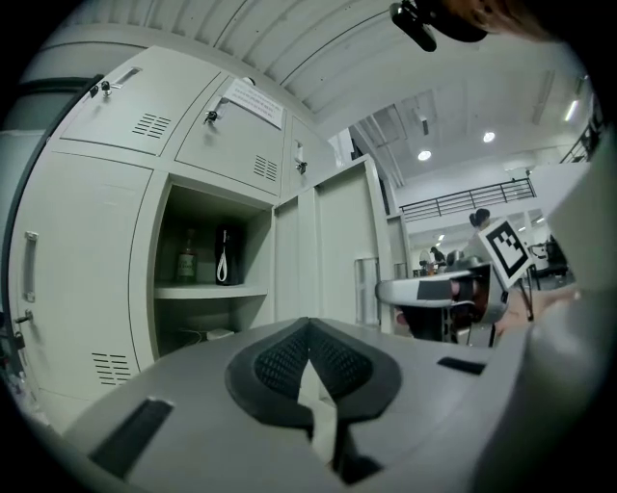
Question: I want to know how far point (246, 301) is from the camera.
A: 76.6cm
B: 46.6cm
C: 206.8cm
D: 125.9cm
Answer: B

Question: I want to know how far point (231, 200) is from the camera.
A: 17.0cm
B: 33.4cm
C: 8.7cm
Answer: B

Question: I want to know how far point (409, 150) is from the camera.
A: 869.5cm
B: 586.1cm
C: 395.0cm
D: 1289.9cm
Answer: C

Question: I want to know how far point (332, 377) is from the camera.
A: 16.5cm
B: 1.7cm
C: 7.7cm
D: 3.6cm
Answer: C

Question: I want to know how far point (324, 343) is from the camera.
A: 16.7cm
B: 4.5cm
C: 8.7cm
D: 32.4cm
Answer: C

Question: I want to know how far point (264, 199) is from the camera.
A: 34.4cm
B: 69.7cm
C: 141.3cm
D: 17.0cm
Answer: A

